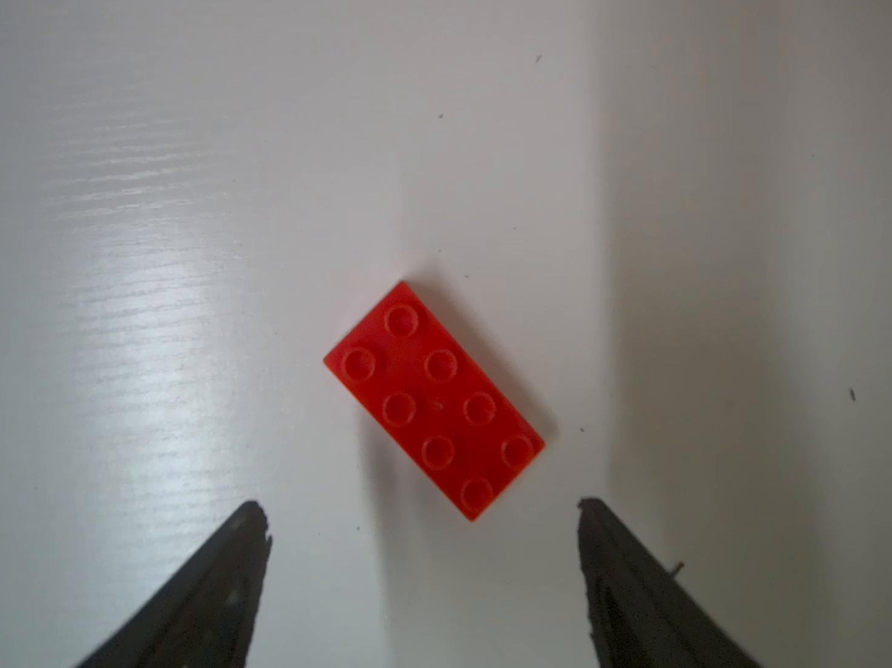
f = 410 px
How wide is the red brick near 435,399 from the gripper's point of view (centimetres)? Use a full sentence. To fit around the red brick near 435,399, the fingers should spread 3.1 centimetres.
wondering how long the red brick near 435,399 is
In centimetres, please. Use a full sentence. A ruler laid along the red brick near 435,399 would read about 6.3 centimetres.
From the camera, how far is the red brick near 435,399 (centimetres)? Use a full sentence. The estimated depth of the red brick near 435,399 from the camera is 11.8 centimetres.
